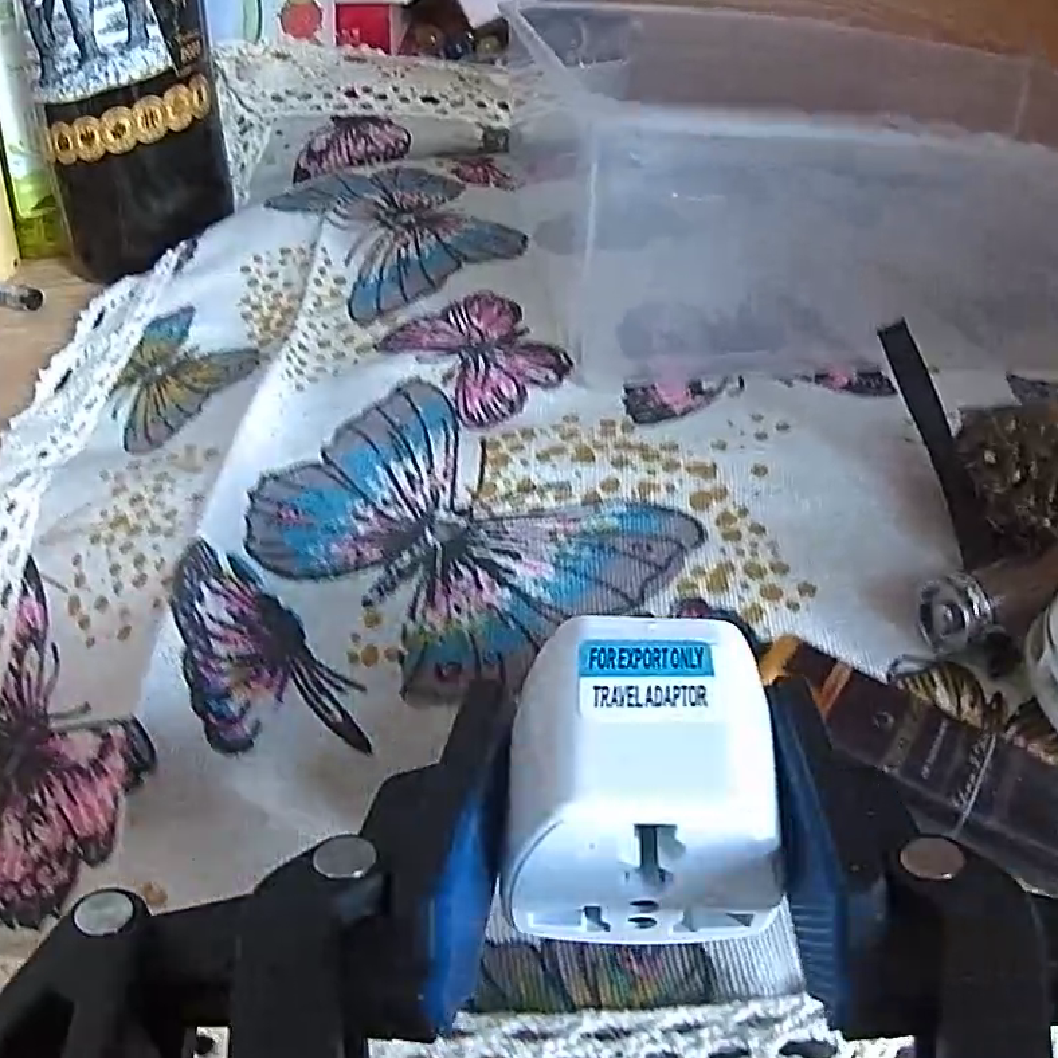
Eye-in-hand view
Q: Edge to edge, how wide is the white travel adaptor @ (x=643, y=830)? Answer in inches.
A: 1.2
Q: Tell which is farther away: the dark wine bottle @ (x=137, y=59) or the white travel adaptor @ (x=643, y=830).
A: dark wine bottle
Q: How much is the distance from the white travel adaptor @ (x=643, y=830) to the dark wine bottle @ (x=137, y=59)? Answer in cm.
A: 26.8
